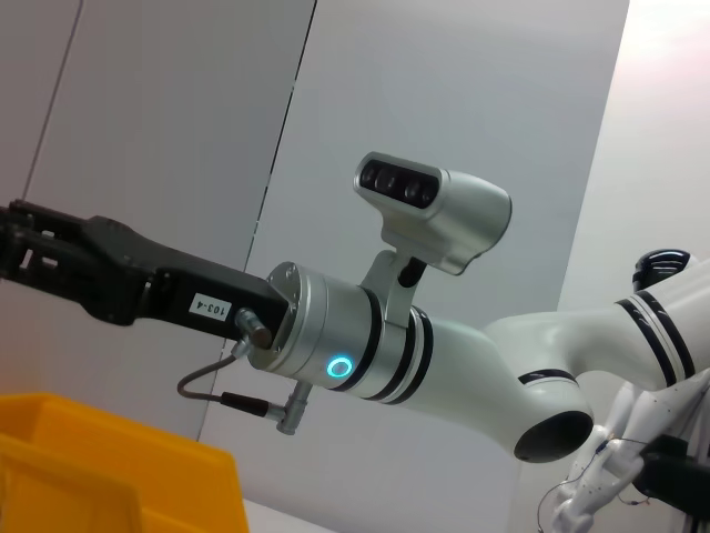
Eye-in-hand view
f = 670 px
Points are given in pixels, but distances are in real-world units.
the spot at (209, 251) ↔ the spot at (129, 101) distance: 235 millimetres
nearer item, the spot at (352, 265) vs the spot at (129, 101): The spot at (129, 101)
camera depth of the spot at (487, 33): 876 millimetres
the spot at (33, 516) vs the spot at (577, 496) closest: The spot at (33, 516)
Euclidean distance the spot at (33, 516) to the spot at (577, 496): 1642 millimetres
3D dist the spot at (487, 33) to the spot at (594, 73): 143 millimetres
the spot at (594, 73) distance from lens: 836 millimetres
